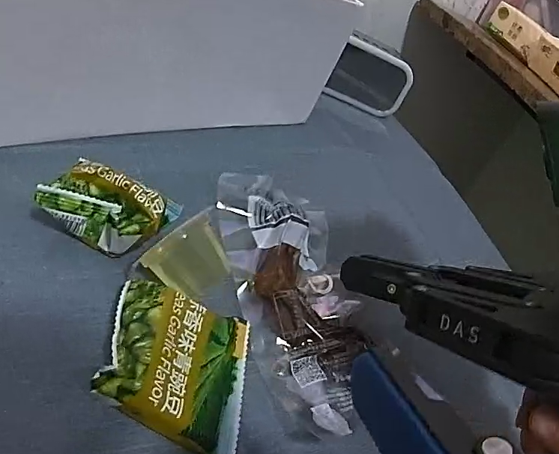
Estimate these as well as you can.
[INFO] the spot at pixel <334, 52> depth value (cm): 35.3
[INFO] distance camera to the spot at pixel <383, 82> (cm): 46.8
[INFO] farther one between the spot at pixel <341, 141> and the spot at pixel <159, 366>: spot at pixel <341, 141>
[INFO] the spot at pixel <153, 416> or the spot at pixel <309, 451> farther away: spot at pixel <309, 451>
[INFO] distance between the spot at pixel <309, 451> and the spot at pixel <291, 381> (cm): 3.5
